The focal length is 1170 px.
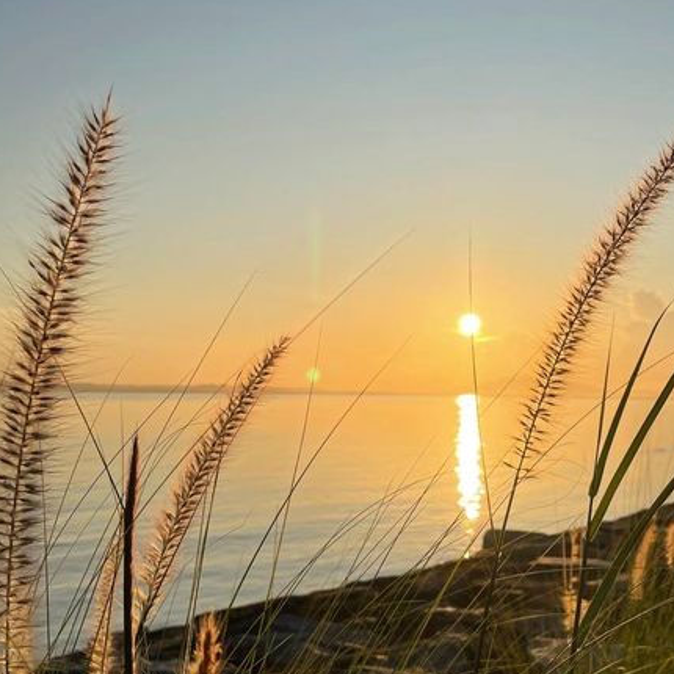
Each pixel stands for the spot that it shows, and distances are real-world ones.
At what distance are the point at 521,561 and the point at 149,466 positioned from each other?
6282 mm

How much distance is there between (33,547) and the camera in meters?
1.74

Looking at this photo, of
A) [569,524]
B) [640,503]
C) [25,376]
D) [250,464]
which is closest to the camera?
[25,376]

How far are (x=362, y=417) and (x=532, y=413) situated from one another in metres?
76.4

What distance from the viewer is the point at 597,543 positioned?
34.1ft

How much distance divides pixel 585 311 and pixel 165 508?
0.91 meters

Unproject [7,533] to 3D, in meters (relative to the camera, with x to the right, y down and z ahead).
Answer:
(-0.47, 0.28, 1.67)

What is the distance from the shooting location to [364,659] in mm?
2543

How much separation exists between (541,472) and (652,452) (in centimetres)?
450

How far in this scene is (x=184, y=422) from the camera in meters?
3.00

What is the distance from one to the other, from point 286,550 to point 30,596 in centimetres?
975

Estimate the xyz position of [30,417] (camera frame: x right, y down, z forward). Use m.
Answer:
(-0.42, 0.11, 1.63)

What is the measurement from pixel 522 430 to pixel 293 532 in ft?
39.2

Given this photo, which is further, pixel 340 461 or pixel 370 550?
pixel 340 461

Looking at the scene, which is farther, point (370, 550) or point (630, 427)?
point (630, 427)

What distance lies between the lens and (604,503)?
5.45ft

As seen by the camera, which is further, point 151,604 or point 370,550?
point 370,550

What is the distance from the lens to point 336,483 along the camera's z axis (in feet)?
72.2

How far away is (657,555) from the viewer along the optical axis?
441cm

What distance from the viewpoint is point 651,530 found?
377 cm

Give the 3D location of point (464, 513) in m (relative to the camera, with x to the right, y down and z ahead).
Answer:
(0.33, 0.45, 2.95)

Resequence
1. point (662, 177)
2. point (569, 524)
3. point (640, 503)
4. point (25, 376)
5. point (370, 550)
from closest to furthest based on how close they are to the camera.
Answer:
point (25, 376)
point (662, 177)
point (370, 550)
point (569, 524)
point (640, 503)

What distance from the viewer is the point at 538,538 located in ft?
32.8
